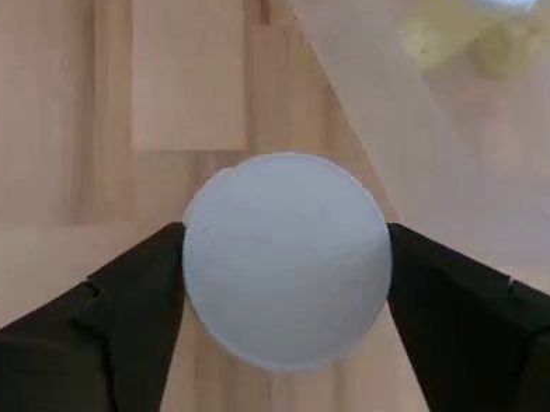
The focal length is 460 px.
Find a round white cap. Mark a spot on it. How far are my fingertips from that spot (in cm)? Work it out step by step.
Where the fingertips would meet: at (291, 239), depth ≈ 10.9 cm
Round white cap: at (288, 265), depth ≈ 9.9 cm
Forward = object depth - fingertip depth = 9.9 - 10.9 = -1.0 cm
Right of the fingertips ≈ -0.2 cm
Down from the fingertips ≈ 0.4 cm
Straight-line distance = sqrt(forward^2 + right^2 + down^2) = sqrt((-1.0)^2 + (-0.2)^2 + 0.4^2) = 1.1 cm
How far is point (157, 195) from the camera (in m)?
0.160
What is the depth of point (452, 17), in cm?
13.6
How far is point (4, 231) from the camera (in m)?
0.150
